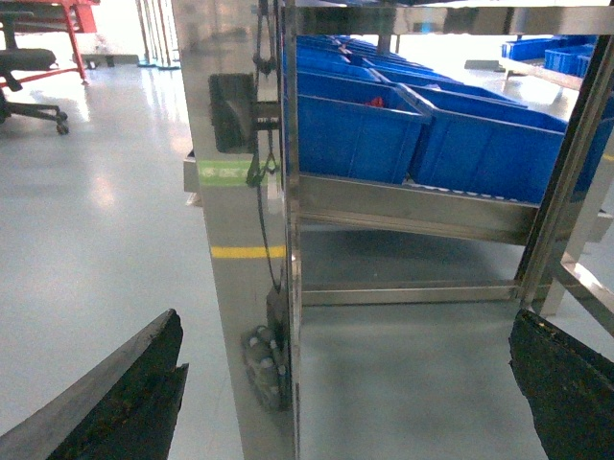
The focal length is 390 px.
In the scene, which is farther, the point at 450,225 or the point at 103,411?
the point at 450,225

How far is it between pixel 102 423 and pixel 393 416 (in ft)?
2.36

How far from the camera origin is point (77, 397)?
6.8 cm

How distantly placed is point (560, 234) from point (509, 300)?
27.5 centimetres

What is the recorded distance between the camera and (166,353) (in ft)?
0.29

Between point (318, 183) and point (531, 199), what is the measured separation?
21.11 inches

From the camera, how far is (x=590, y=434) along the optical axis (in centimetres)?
7.4

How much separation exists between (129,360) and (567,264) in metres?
0.90

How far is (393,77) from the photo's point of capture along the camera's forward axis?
4.760 feet

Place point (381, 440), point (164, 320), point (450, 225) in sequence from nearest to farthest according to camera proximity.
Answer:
1. point (164, 320)
2. point (381, 440)
3. point (450, 225)

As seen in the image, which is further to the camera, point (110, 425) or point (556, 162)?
point (556, 162)

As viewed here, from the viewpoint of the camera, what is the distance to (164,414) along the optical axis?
0.09 metres

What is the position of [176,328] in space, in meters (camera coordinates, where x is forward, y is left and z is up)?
(0.098, 0.036, -0.023)

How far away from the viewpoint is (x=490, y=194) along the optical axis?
924 millimetres

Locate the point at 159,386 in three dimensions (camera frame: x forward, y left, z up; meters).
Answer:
(0.084, 0.034, -0.033)

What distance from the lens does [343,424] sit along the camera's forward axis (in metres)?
0.68

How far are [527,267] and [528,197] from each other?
0.17 meters

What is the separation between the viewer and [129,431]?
7.3 cm

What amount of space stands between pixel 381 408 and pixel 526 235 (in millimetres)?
542

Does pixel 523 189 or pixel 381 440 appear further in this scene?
pixel 523 189

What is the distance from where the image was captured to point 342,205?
0.85 m

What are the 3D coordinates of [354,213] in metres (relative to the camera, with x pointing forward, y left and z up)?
(0.862, -0.087, 0.056)

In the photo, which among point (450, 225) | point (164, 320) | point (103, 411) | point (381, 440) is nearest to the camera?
point (103, 411)
